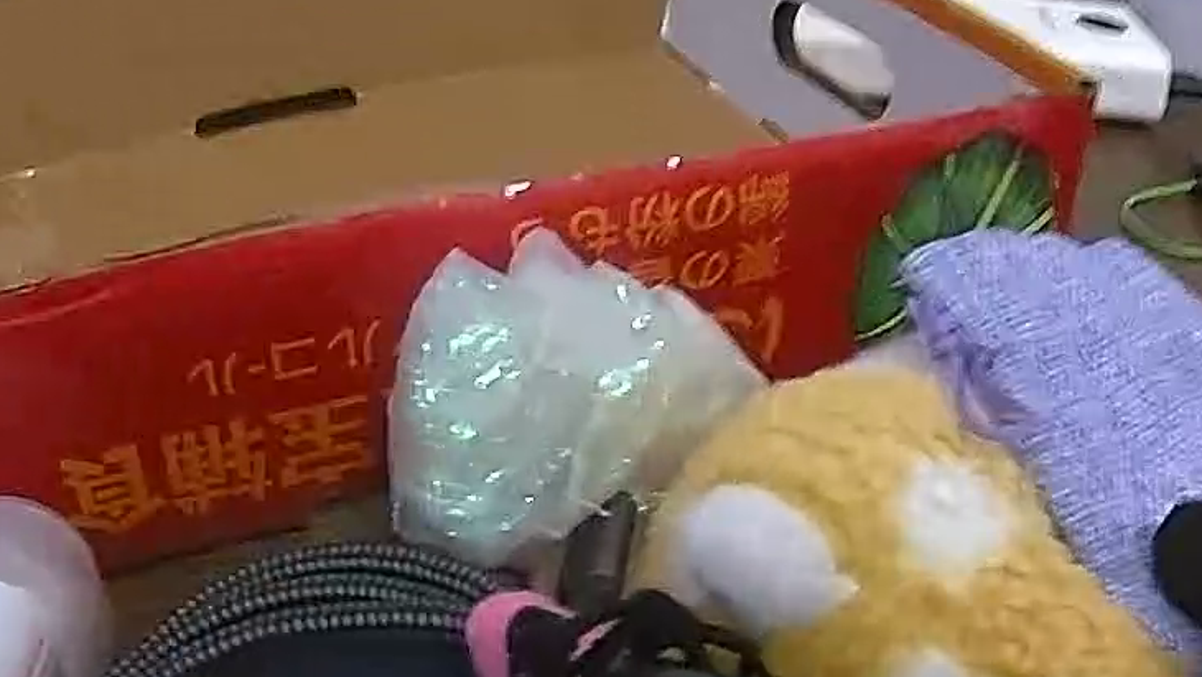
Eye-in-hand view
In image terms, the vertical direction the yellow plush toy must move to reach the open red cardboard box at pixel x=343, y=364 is up.
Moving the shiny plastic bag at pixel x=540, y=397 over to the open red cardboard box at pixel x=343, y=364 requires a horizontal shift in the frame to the left.
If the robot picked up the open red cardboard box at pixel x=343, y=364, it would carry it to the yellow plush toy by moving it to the right in the frame.
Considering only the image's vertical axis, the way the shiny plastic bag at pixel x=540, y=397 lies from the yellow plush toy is up.
